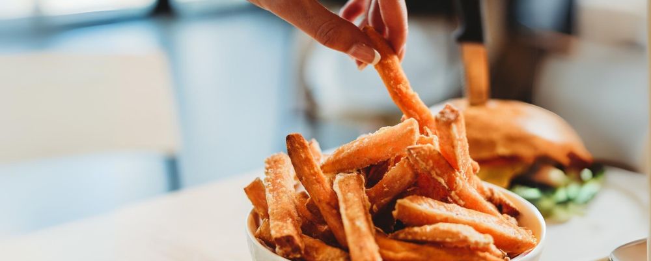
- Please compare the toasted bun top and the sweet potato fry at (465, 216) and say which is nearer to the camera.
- The sweet potato fry.
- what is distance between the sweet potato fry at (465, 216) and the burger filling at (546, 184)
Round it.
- About 7 inches.
